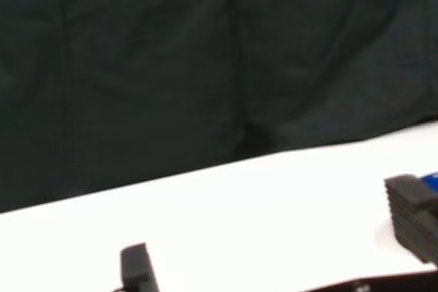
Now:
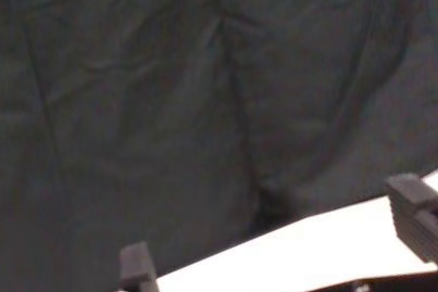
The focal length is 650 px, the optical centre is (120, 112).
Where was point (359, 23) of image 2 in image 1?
out of view
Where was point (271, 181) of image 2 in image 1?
[256, 117]
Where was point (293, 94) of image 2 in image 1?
[285, 43]
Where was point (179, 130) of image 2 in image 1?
[178, 59]
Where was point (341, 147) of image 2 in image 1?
[322, 94]
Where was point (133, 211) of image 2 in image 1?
[129, 121]
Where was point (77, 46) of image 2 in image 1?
out of view
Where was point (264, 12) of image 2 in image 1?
out of view
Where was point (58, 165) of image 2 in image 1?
[69, 72]
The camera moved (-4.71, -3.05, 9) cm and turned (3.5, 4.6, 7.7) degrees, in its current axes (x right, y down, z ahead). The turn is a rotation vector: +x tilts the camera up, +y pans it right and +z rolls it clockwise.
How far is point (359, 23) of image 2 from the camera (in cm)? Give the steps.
Match in image 1: out of view, so can't triangulate
Depth ≈ 55.0 cm
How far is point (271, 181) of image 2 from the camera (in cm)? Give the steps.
Match in image 1: (256, 117)
Lens distortion: small
With the camera's turn undone = (256, 117) rotated by (-3.5, -4.6, -7.7) degrees = (205, 142)
Shift in x = 205 - 271 = -66 px
Pixels from centre = 205 - 120 = 85 px
Depth = (focal length × move right - pixels from centre × move ahead) / shift = (650 × (-4.71) - 85 × 9) / (-66) = (-3061.5 - 765) / (-66) = -3826.5 / (-66) = 58.0 cm
